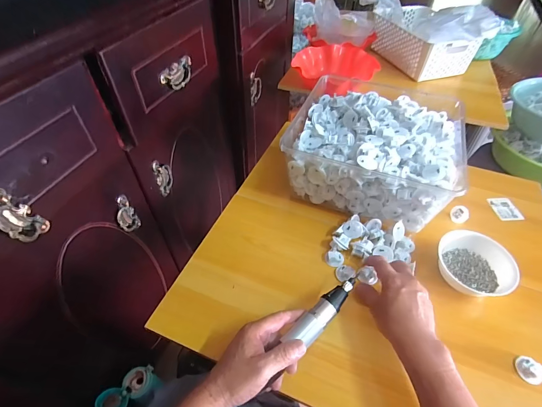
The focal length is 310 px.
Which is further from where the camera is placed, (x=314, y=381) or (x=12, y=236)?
(x=314, y=381)

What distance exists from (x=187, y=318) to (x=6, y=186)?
28.6 centimetres

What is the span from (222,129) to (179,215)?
0.25 metres

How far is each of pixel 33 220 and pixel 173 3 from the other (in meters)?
0.38

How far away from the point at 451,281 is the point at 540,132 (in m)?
0.67

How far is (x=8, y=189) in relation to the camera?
1.162 feet

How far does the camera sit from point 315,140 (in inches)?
22.75

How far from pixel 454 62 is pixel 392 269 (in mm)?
693

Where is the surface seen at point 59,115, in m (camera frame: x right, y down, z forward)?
(-0.263, -0.110, 0.381)

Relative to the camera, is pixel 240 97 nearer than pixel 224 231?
No

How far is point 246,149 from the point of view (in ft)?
2.96

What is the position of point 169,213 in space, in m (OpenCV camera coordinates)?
(-0.230, 0.022, 0.697)

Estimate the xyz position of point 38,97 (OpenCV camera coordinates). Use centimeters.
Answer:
(-26.6, -12.1, 35.0)

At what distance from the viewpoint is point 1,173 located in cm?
34.2

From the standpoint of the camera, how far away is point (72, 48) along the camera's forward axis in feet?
1.16

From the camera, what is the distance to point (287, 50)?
0.94m

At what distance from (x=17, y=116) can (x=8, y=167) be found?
0.194 feet

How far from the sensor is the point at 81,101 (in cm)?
40.4

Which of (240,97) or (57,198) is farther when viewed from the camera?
(240,97)

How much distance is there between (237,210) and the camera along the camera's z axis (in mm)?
609

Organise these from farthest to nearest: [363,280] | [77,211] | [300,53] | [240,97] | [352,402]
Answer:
[300,53]
[240,97]
[363,280]
[77,211]
[352,402]

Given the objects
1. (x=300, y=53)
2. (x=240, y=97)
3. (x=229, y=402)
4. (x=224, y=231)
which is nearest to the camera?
(x=229, y=402)

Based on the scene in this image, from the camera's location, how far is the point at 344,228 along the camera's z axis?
1.806 ft
